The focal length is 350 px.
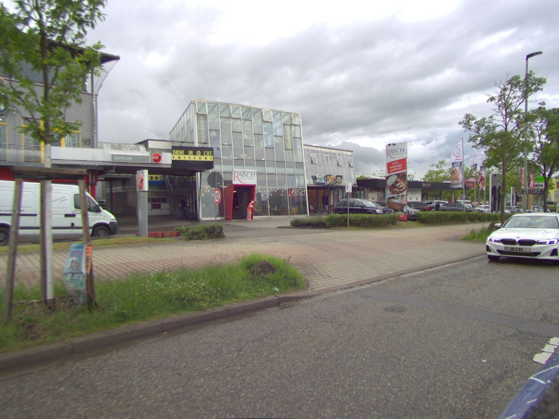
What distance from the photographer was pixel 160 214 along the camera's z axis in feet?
124

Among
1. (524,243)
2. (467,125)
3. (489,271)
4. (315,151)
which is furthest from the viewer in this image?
(315,151)

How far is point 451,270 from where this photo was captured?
894 centimetres

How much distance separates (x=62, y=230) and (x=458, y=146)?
30.1m

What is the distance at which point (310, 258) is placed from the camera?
364 inches

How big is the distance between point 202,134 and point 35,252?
76.4ft

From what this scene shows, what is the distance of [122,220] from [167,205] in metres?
8.00

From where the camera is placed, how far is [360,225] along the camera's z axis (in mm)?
20104

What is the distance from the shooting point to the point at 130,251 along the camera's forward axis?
29.9 feet

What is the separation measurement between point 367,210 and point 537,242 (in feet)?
46.2

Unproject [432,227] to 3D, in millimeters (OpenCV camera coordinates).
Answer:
(9413, 1049, 21946)

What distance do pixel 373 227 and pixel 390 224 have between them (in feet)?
8.93

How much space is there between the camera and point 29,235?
43.5 ft

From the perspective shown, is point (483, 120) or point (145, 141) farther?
point (145, 141)

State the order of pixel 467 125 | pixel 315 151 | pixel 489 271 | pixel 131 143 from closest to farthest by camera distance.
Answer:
pixel 489 271 < pixel 467 125 < pixel 131 143 < pixel 315 151

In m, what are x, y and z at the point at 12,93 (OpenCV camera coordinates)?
(-3.11, -1.30, 3.87)

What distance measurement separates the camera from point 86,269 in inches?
270

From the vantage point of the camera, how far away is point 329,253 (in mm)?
10231

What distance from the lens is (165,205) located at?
125ft

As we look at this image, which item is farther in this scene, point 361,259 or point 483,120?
point 483,120

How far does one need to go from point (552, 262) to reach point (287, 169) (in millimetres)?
25784

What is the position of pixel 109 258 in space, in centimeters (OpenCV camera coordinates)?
(-404, 111, 803)

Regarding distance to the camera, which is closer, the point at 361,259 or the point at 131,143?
the point at 361,259
